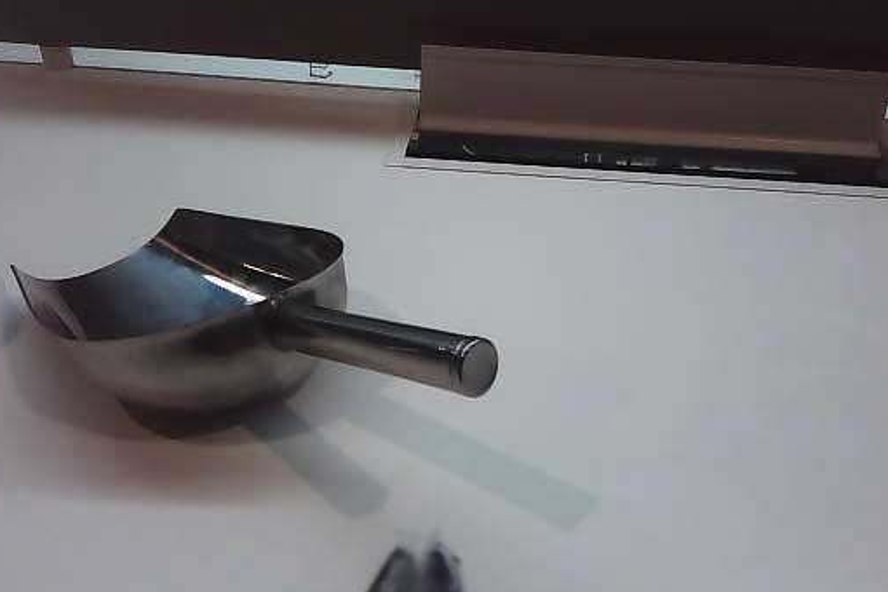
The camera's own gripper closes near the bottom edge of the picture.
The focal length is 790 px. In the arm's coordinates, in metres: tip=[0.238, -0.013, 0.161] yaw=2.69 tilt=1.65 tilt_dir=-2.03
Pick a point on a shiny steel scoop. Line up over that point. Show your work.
Shiny steel scoop: at (211, 319)
Spot straight below the gripper: below the picture
Offset right in the picture ≈ -0.094 m
Offset up in the picture ≈ 0.178 m
Picture right, in the arm's axes = (cos(yaw), sin(yaw)) = (cos(2.69), sin(2.69)) = (-0.900, 0.436)
Picture up, in the arm's axes = (-sin(yaw), cos(yaw)) = (-0.436, -0.900)
Move = offset right * picture right + offset up * picture up = -0.094 * (-0.900, 0.436) + 0.178 * (-0.436, -0.900) = (0.007, -0.201) m
Goal = tip + move = (0.238, -0.013) + (0.007, -0.201) = (0.245, -0.214) m
Length of the move = sqrt(0.007^2 + (-0.201)^2) = 0.201 m
Lined up before moving (within 0.02 m)? 0.201 >= 0.02, so no
